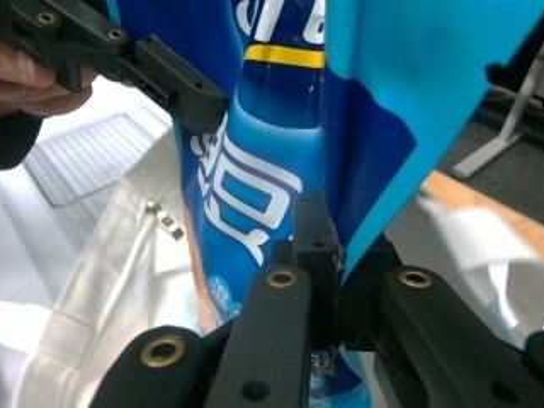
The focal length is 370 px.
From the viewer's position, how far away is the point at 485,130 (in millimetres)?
1664

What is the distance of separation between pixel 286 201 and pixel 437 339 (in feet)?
0.31

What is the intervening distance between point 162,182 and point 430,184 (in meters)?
0.34

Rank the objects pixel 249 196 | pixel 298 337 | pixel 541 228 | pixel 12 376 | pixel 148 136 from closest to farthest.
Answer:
pixel 298 337
pixel 249 196
pixel 12 376
pixel 541 228
pixel 148 136

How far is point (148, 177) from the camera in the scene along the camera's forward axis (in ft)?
0.95

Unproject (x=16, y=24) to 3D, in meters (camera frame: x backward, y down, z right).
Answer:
(-0.150, -0.071, -0.100)

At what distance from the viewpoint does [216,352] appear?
6.2cm

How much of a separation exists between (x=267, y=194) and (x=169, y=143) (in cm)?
16.6

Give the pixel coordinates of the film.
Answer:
(390, 128)

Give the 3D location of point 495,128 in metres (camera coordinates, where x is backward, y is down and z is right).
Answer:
(-1.669, -0.354, 1.046)

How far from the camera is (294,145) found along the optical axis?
136 millimetres

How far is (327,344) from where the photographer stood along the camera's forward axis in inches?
3.18

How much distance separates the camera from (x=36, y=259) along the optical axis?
0.36 m

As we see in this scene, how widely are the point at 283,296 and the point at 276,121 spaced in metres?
0.08

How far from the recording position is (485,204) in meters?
0.43

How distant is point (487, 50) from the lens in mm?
46

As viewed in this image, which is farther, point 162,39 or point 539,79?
point 539,79

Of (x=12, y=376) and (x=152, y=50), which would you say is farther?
(x=12, y=376)
